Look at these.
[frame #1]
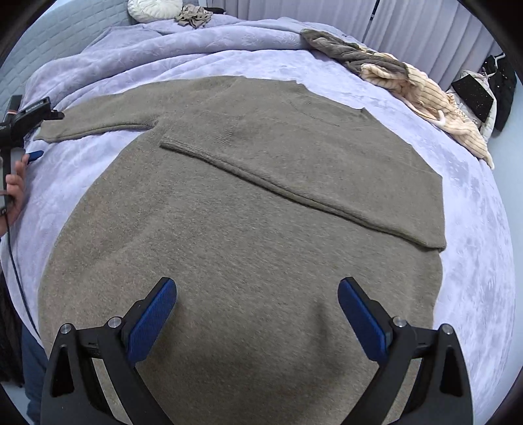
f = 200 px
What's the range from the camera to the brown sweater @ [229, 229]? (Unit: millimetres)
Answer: 169 mm
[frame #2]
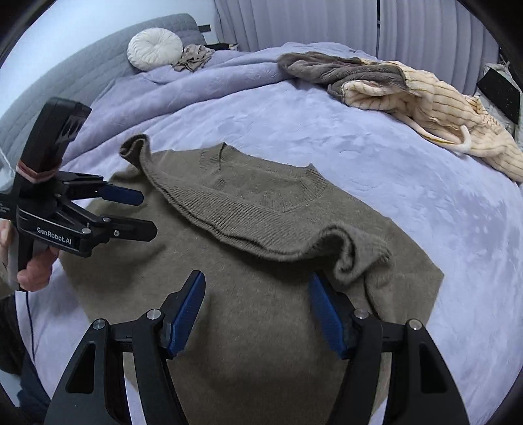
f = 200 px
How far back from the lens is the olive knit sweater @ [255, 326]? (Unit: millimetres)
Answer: 139 mm
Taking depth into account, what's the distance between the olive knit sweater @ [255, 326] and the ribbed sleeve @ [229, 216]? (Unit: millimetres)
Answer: 96 mm
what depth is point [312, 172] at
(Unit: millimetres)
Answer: 215 mm
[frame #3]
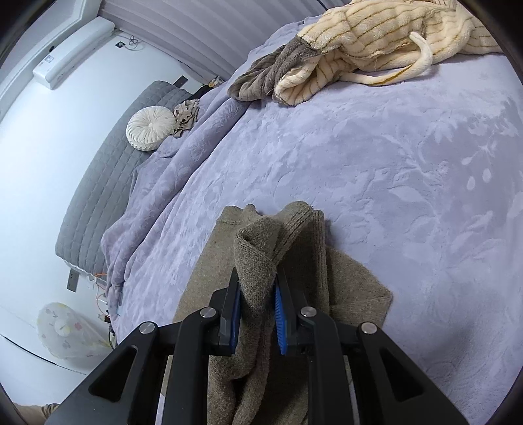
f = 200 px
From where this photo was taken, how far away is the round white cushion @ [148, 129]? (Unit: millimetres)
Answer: 1121 mm
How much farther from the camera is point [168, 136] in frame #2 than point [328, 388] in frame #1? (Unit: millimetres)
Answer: 235 mm
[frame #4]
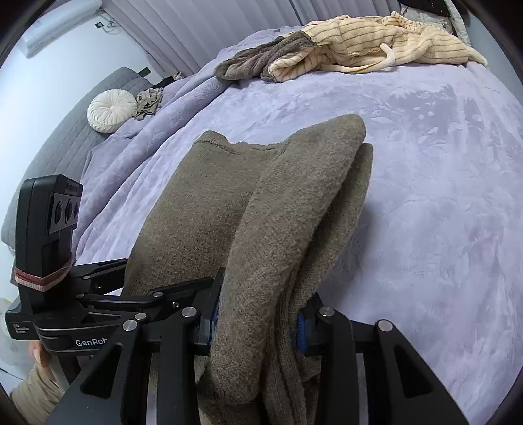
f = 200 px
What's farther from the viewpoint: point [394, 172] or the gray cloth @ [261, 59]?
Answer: the gray cloth @ [261, 59]
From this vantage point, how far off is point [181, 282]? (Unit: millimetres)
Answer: 135 mm
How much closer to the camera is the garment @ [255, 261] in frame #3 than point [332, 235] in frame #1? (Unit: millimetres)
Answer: 66 mm
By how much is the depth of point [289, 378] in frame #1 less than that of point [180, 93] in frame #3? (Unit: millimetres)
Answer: 1267 mm
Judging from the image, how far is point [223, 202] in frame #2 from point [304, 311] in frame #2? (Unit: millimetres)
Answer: 118 mm
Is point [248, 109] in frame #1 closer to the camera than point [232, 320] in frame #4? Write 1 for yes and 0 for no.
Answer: 0
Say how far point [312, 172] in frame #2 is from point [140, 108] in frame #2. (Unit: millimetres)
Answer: 469 mm
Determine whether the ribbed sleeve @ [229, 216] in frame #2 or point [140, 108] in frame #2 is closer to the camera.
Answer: the ribbed sleeve @ [229, 216] in frame #2
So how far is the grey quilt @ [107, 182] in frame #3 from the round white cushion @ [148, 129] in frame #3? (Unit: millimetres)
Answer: 457 mm
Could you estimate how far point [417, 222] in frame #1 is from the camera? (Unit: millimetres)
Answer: 188 mm
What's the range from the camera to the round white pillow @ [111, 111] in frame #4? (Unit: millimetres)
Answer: 903 mm
